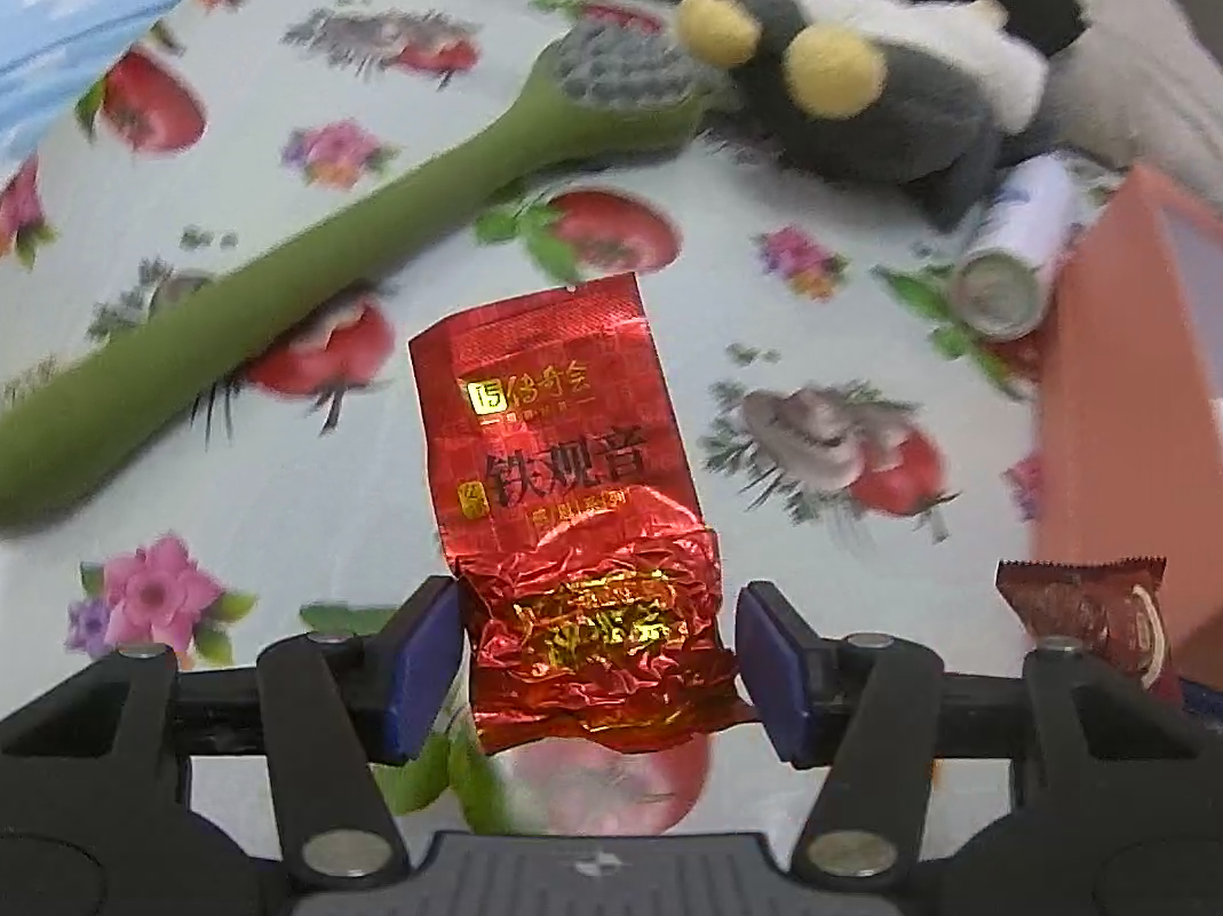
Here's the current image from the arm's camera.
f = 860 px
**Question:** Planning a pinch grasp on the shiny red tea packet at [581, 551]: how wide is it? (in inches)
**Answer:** The shiny red tea packet at [581, 551]: about 2.1 inches.

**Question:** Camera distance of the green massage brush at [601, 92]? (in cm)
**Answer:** That's 44.0 centimetres.

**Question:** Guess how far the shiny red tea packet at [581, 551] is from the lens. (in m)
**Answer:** Approximately 0.164 metres.

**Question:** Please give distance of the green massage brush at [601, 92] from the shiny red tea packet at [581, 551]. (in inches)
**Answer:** My estimate is 13.3 inches.

